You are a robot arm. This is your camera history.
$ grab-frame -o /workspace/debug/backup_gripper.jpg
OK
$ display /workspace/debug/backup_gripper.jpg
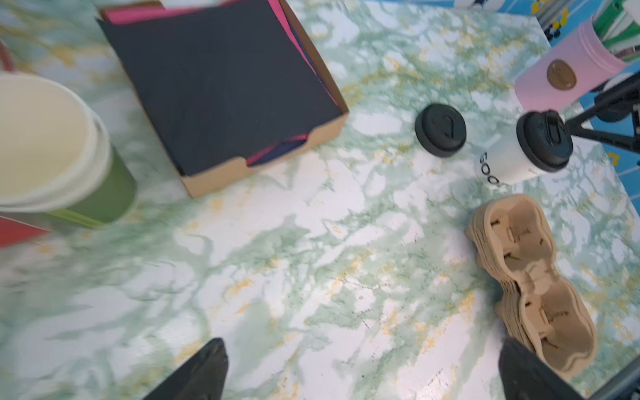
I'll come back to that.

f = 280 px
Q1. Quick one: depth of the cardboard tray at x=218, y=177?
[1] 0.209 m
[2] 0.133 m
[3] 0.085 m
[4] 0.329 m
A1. [4] 0.329 m

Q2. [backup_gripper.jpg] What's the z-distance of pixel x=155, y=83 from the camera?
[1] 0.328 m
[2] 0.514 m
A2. [1] 0.328 m

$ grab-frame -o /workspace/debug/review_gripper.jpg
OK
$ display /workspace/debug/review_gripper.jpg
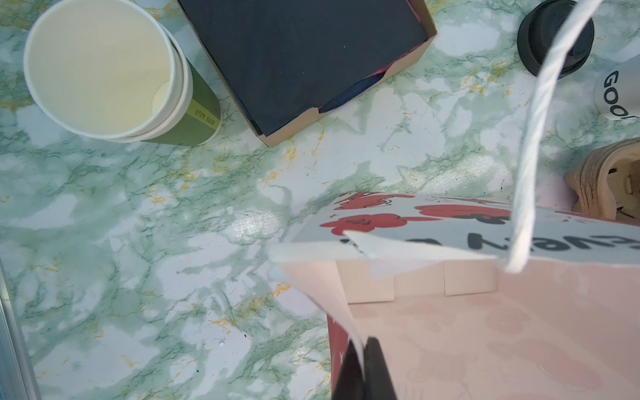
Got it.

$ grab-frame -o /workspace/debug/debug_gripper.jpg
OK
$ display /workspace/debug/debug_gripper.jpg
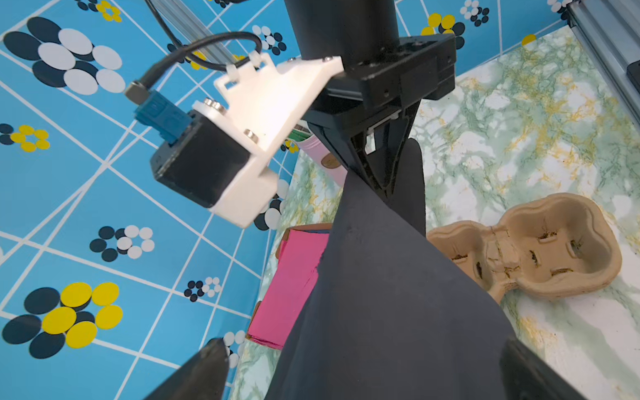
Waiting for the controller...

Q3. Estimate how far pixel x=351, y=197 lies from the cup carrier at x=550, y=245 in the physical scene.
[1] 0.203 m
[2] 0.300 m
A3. [2] 0.300 m

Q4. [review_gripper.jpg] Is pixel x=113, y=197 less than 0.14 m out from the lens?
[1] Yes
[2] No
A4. [2] No

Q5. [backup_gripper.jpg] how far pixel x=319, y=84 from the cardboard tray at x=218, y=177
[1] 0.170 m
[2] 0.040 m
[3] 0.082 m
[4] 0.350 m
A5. [1] 0.170 m

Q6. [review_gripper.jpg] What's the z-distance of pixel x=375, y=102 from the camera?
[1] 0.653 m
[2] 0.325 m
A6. [2] 0.325 m

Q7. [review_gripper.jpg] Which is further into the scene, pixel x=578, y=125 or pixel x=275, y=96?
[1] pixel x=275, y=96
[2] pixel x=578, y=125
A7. [2] pixel x=578, y=125

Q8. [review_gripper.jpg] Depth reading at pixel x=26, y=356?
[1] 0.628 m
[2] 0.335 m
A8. [2] 0.335 m

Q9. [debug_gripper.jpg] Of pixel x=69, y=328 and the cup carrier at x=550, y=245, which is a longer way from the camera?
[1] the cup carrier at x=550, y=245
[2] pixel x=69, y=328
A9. [2] pixel x=69, y=328

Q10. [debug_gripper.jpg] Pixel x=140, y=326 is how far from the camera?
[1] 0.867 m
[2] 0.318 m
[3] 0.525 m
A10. [3] 0.525 m

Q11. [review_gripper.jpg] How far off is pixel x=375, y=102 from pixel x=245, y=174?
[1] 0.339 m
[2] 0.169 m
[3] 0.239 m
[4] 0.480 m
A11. [2] 0.169 m

